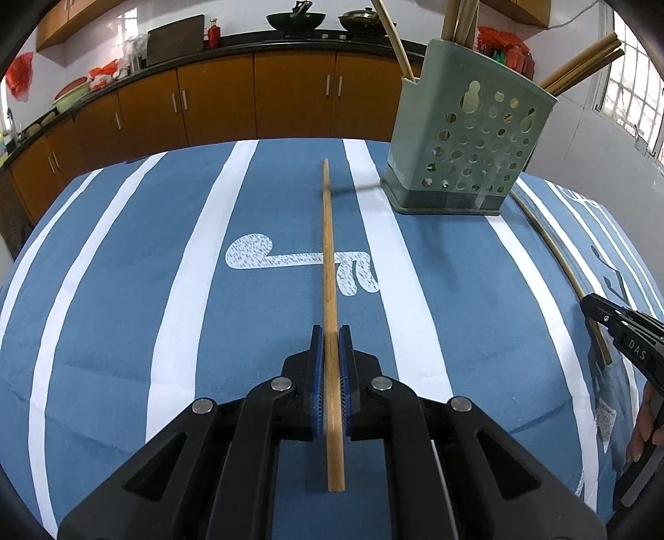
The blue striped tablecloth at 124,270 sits 14.8 cm from the camera.
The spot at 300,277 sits 15.8 cm from the camera.
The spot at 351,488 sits 8.3 cm from the camera.
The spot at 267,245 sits 17.3 cm from the camera.
